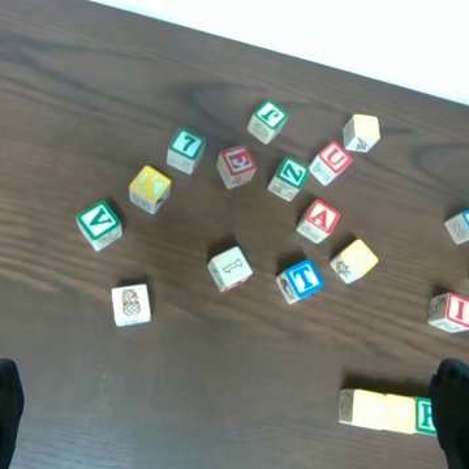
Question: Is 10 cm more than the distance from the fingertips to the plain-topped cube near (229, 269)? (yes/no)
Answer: No

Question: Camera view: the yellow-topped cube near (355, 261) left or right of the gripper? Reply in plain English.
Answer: Measured against the claw, the yellow-topped cube near (355, 261) lies right.

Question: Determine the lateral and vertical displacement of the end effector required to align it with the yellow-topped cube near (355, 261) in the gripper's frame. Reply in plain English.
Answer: To line the gripper up with the yellow-topped cube near (355, 261) in its own frame, it should move 13.1 cm right and 13.7 cm down.

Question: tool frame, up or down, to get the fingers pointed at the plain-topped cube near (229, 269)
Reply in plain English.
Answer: In the gripper frame, pointing straight at the plain-topped cube near (229, 269) requires the gripper to move down.

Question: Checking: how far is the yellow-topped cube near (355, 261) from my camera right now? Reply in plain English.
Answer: The z-distance from the camera to the yellow-topped cube near (355, 261) is 42.1 cm.

